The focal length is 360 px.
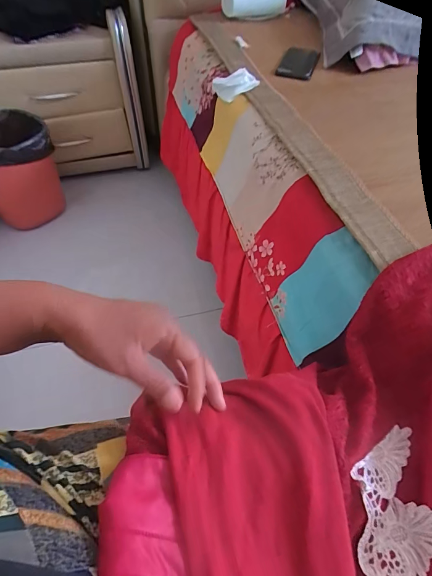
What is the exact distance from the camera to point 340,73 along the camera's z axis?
0.75m

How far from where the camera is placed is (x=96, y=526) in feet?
0.89

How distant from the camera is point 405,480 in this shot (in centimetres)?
32.1

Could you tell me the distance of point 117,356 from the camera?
280 mm

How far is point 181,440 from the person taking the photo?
0.30m

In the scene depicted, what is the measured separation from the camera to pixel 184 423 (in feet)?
1.01

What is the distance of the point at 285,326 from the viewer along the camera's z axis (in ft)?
1.68

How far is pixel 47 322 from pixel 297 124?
526 millimetres

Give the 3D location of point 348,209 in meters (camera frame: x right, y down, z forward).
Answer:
(0.172, -0.101, 0.462)

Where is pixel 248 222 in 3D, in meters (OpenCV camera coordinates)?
(0.057, -0.115, 0.629)

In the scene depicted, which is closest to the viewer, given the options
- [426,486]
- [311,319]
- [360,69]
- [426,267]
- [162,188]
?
[426,486]

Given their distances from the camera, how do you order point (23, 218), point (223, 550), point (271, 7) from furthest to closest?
point (23, 218) → point (271, 7) → point (223, 550)

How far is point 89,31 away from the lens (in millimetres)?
1219

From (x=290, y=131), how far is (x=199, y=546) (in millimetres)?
579

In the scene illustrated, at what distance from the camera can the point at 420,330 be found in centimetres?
34.7

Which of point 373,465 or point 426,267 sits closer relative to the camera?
point 373,465

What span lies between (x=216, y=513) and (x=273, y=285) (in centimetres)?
34.4

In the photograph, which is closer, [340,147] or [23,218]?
[340,147]

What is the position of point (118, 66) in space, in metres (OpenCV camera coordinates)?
(-0.323, -0.733, 1.179)

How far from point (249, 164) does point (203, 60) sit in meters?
0.41

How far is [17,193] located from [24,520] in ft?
3.59

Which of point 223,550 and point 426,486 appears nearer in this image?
point 223,550

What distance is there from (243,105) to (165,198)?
95.2cm
